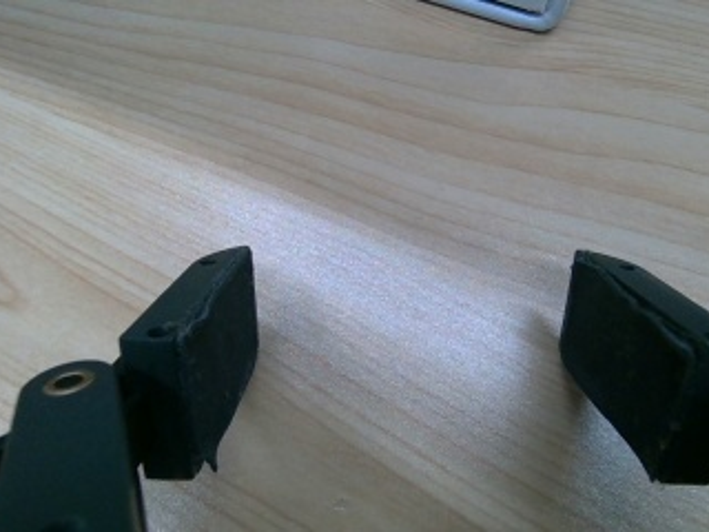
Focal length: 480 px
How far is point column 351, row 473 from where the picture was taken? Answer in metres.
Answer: 0.094 metres
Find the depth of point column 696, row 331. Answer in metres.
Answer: 0.060 metres
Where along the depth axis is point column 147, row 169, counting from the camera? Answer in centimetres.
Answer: 13.2 centimetres
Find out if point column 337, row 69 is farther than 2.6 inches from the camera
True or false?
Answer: True
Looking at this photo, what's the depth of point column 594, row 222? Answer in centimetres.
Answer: 12.0 centimetres
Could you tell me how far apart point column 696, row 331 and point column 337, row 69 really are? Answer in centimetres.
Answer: 12.2 centimetres
